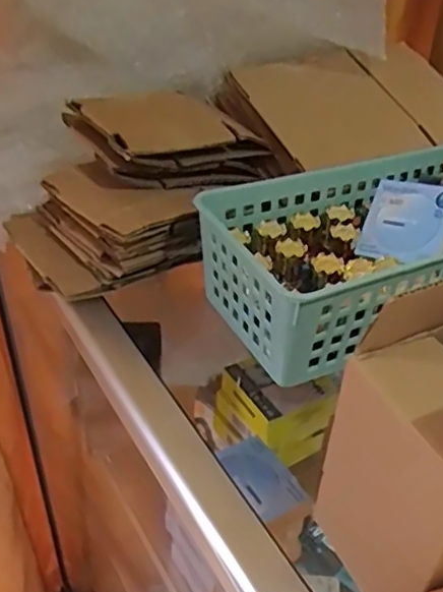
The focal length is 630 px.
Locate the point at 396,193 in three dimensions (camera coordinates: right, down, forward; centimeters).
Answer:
(13.1, -7.5, 47.4)

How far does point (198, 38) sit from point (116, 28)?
7.3 centimetres

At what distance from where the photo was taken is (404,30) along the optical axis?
2.482ft

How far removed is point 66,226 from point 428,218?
0.270m

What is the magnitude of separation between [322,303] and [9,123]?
332mm

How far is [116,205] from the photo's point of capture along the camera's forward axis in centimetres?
49.4

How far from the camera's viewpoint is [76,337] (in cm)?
51.4

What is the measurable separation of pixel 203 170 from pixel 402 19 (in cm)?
39.1

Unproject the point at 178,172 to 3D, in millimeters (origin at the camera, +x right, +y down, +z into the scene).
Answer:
(-32, -93, 502)

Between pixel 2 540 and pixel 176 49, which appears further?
pixel 2 540

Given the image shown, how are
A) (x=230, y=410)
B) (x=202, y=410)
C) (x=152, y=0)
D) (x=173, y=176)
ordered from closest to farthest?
(x=173, y=176) → (x=152, y=0) → (x=230, y=410) → (x=202, y=410)

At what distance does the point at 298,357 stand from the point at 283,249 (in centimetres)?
8.7

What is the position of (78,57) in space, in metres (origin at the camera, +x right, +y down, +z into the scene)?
(-0.128, -0.214, 0.607)

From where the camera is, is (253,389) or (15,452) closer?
(253,389)

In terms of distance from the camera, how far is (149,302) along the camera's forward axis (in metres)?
0.890

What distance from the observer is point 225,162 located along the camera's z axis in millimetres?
518

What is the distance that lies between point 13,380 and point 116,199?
1.466ft

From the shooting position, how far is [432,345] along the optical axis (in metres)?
0.280

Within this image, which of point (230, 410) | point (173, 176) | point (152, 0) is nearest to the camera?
point (173, 176)

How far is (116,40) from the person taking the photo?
23.07 inches

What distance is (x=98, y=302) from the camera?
1.620ft

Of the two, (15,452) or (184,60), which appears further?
(15,452)

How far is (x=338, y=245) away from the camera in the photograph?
468 mm
